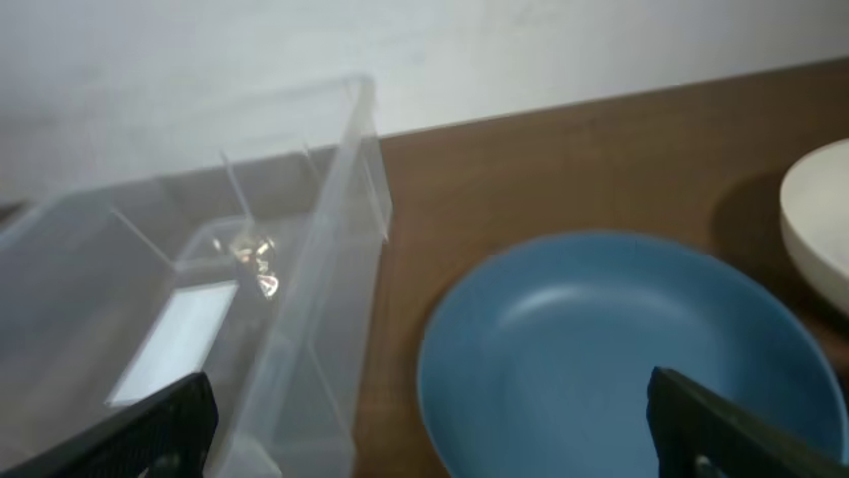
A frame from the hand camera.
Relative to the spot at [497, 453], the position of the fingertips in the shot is higher.
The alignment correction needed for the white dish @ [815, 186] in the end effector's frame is 294 millimeters right and 27 millimeters down.
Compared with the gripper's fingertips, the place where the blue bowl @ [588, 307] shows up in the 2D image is higher.
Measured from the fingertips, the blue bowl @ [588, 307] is 247 millimeters away.
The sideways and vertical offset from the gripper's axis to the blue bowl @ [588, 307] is 120 millimeters right and 103 millimeters down.
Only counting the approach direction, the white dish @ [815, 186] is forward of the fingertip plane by 237 millimeters.
